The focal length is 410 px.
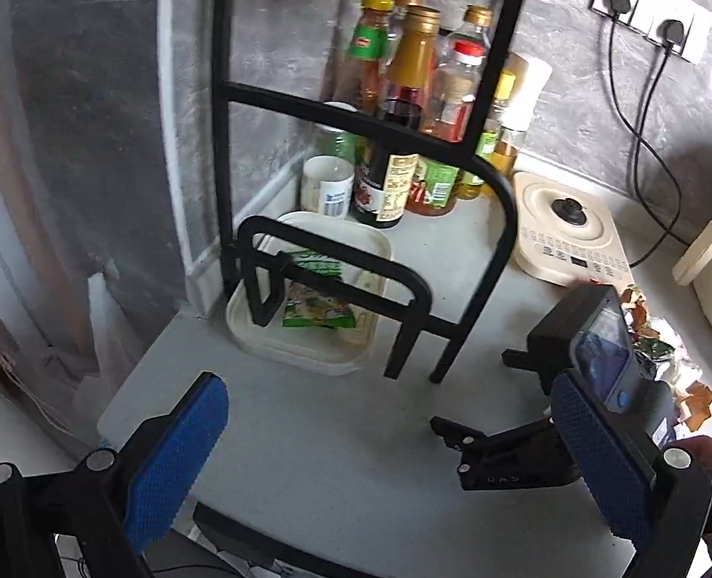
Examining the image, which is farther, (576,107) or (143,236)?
(576,107)

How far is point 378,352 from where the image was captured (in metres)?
0.353

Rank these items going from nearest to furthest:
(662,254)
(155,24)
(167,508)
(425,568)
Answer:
(167,508), (155,24), (425,568), (662,254)

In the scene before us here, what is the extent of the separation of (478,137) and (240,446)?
0.847 ft

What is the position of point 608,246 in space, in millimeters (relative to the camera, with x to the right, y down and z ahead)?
(335, -53, 469)

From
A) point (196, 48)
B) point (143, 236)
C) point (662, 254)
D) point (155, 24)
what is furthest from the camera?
point (662, 254)

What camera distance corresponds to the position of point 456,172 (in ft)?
1.473

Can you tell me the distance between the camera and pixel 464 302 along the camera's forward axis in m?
0.405

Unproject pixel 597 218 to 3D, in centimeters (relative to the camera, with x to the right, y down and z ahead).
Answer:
(34.8, -9.8, 51.0)

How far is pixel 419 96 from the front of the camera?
1.178 feet

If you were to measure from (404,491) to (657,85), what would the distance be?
60.1 cm

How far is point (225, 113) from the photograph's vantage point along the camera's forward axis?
237mm

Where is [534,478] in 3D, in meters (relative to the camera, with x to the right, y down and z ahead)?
(0.108, 0.119, 0.216)

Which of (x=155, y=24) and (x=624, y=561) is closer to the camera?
(x=155, y=24)

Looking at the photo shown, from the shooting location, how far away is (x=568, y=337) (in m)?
0.200

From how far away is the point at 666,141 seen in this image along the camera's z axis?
457 millimetres

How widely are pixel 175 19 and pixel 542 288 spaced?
17.23 inches

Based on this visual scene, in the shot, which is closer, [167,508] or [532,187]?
[167,508]

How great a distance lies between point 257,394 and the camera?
309 mm

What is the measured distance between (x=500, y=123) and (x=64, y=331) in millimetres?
799

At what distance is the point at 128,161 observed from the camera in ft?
0.817

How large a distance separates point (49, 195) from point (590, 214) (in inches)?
26.94
